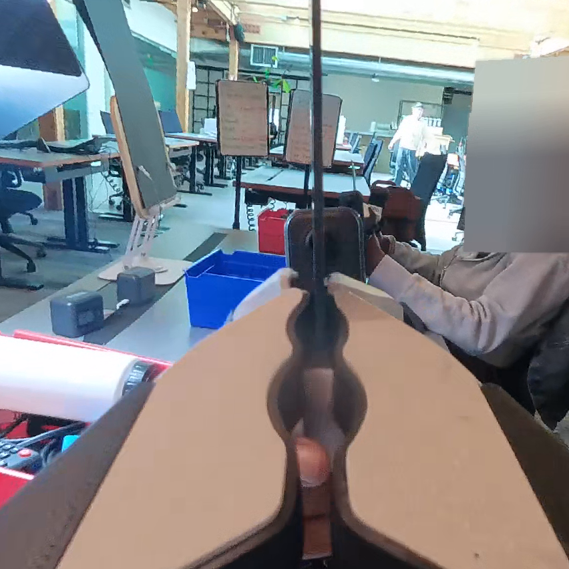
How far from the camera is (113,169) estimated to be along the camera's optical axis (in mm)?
5183

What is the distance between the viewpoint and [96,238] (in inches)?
184.25

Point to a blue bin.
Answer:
[227, 296]

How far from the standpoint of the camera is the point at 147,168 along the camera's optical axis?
117.9 centimetres

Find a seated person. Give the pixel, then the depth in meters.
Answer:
[511, 304], 1.020 meters

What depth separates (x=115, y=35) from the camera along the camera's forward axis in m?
1.166

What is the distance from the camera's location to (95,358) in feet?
1.779

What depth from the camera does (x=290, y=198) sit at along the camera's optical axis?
2860 millimetres

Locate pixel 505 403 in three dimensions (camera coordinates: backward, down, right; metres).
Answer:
(-0.087, 0.021, 0.038)

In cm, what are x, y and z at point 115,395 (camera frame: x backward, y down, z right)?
(-51.6, 11.1, -15.9)

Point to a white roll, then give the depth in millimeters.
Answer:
(33, 376), 529 millimeters

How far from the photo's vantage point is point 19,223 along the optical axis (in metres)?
4.928

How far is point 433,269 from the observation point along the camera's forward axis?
135.2 cm
